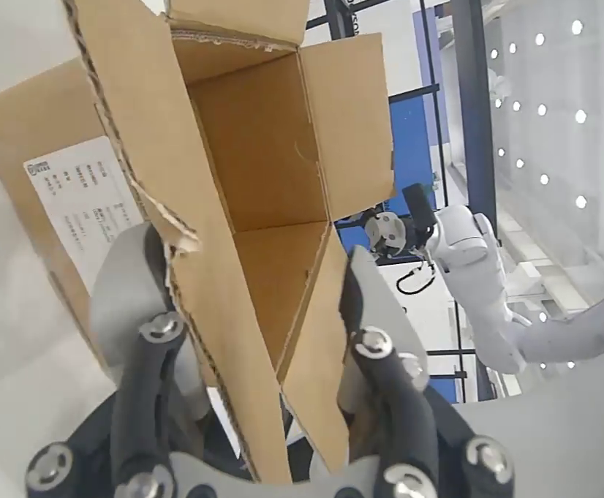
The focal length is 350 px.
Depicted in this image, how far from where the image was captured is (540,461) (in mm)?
392

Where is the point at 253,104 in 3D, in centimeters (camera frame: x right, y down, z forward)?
(-6.4, -19.0, 45.9)

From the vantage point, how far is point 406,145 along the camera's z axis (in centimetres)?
304.7

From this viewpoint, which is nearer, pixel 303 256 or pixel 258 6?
pixel 258 6

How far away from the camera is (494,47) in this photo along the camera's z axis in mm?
5397

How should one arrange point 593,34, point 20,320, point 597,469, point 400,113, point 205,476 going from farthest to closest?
point 593,34 → point 400,113 → point 597,469 → point 20,320 → point 205,476

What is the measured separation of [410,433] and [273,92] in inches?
17.67

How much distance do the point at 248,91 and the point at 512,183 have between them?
6.53 m

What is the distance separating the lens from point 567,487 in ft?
1.19

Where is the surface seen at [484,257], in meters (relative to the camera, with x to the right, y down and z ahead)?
(0.341, 0.015, 0.673)

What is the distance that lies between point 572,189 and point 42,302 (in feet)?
21.62

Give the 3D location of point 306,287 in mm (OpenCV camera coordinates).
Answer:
(5, 39, 357)

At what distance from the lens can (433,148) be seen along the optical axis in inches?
120.95

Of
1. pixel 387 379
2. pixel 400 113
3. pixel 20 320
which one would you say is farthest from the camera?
pixel 400 113

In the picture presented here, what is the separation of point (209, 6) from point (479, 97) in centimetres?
97.1

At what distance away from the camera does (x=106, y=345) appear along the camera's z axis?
8.9 centimetres

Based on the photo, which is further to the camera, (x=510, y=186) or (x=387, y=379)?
(x=510, y=186)

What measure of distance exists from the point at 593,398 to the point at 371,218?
15.28 inches

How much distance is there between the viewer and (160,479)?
0.187 ft

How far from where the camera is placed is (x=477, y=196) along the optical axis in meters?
1.11

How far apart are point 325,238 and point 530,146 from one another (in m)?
6.54

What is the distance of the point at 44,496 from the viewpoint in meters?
0.06
